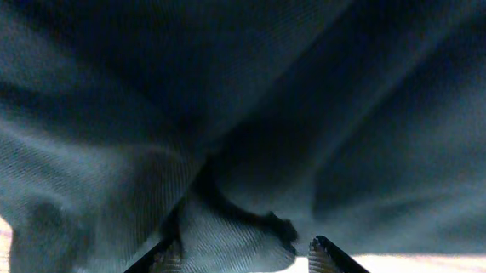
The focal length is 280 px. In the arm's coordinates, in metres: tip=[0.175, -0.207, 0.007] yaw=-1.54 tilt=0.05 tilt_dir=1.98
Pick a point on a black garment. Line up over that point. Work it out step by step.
Black garment: at (336, 101)
Going straight down, the gripper lands at: (242, 240)
Gap right in the image ≈ 0.028 m
Gap up in the image ≈ 0.050 m
Image right, in the arm's axes = (cos(yaw), sin(yaw)) = (cos(-1.54), sin(-1.54)) = (0.031, -1.000)
Image up, in the arm's axes = (-sin(yaw), cos(yaw)) = (1.000, 0.031)
Move = gap right × image right + gap up × image up = 0.028 × (0.031, -1.000) + 0.050 × (1.000, 0.031) = (0.051, -0.026) m
Goal = tip + move = (0.175, -0.207) + (0.051, -0.026) = (0.226, -0.233) m
Distance to move = √(0.051² + (-0.026)²) = 0.057 m
Lined up before the move (within 0.02 m)? 0.057 ≥ 0.02, so no
